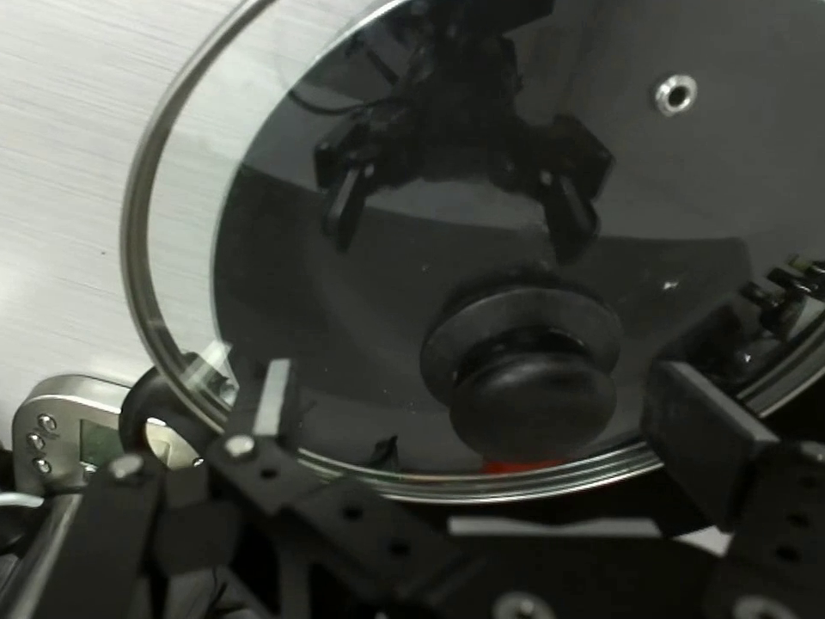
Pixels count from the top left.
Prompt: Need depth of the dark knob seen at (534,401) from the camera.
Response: The dark knob seen at (534,401) sits 17.2cm from the camera.

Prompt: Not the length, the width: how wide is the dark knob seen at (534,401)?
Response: The breadth of the dark knob seen at (534,401) is about 4.5cm.

